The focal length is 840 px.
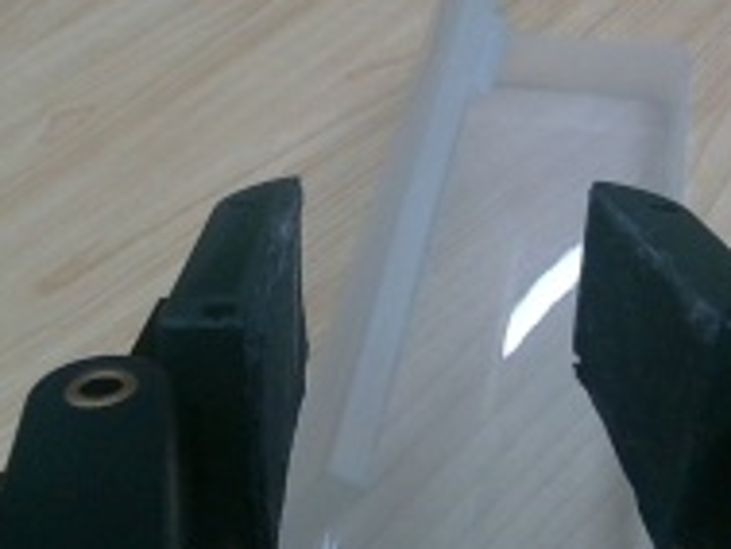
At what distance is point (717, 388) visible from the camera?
0.246ft

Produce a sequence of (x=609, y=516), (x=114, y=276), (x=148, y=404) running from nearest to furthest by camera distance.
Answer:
(x=148, y=404)
(x=609, y=516)
(x=114, y=276)

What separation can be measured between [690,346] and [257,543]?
0.146 ft

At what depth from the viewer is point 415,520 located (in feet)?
0.63

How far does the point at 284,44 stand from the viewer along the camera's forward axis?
29.0 centimetres

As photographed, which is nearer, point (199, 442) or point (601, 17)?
point (199, 442)

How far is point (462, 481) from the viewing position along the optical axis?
0.638ft

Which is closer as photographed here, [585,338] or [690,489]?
[690,489]

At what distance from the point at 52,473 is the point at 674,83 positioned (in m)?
0.23

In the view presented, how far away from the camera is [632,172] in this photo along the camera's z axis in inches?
9.37

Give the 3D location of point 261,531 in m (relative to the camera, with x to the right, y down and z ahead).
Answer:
(-0.010, 0.024, 0.081)

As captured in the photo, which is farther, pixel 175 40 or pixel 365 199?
pixel 175 40

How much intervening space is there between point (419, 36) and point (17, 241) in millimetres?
146

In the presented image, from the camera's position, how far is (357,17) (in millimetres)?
293

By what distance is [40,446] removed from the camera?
66 mm

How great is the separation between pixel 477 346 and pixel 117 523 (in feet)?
0.53

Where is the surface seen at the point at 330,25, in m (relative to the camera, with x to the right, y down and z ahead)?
(-0.012, -0.088, 0.293)

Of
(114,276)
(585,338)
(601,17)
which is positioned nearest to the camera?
(585,338)

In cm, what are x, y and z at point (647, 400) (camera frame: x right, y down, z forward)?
(2.9, 1.3, 8.7)

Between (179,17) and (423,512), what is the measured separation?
0.669ft

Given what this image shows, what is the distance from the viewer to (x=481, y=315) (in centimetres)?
21.8

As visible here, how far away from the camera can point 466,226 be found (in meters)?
0.23

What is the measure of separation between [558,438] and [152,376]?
142 mm
